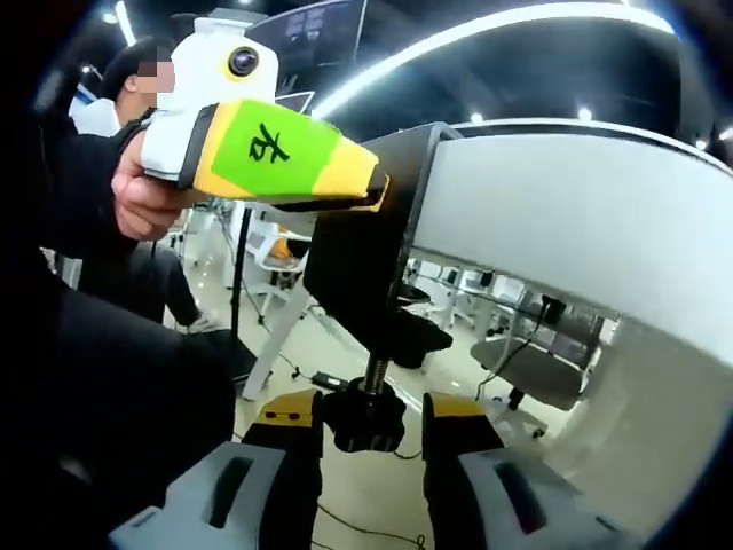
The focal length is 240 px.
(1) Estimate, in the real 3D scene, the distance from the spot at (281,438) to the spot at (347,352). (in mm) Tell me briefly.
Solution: I'd say 1446 millimeters.
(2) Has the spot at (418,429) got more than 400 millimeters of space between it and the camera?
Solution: yes
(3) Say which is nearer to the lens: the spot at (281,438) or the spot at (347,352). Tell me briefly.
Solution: It's the spot at (281,438).
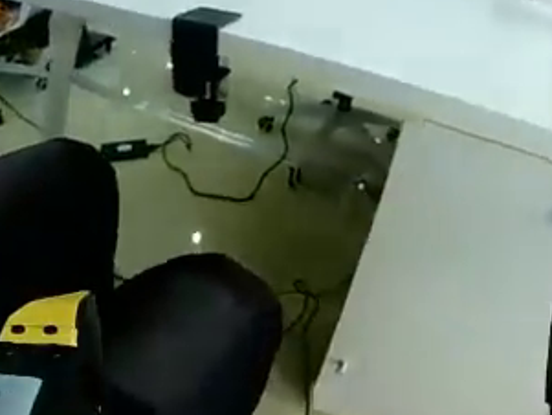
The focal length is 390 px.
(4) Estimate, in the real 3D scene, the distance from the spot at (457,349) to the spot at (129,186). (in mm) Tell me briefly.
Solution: I'd say 1106 millimeters.
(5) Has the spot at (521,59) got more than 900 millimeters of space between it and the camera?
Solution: no
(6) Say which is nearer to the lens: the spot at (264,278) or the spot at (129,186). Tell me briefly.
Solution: It's the spot at (264,278).
